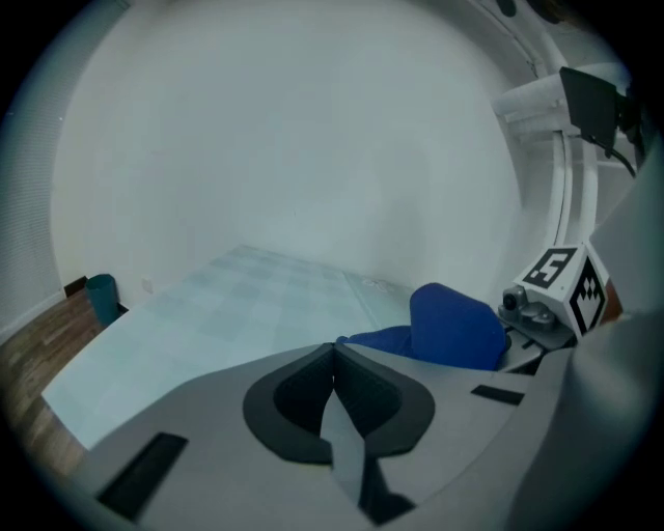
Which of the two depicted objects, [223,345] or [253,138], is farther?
[253,138]

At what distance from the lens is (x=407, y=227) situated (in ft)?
2.014

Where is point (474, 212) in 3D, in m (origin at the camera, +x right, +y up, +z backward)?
(0.741, 0.281, -0.624)

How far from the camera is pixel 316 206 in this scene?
553 millimetres

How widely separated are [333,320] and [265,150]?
0.605 meters

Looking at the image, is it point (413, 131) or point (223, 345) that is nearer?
point (223, 345)

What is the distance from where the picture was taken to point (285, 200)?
0.534 meters

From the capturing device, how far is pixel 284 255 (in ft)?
1.910

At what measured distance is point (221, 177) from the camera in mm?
473

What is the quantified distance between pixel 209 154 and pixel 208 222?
0.899ft

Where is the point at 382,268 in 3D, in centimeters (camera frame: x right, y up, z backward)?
(21.7, -0.9, -65.8)

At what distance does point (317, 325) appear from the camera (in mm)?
281

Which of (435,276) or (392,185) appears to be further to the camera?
(435,276)

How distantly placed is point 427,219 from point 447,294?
635 millimetres

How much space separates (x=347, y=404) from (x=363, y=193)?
23.95 inches

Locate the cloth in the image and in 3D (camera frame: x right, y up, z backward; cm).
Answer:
[447, 327], at (9.2, -4.9, -10.4)

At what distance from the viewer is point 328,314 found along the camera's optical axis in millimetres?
321

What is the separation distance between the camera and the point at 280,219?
55.2cm
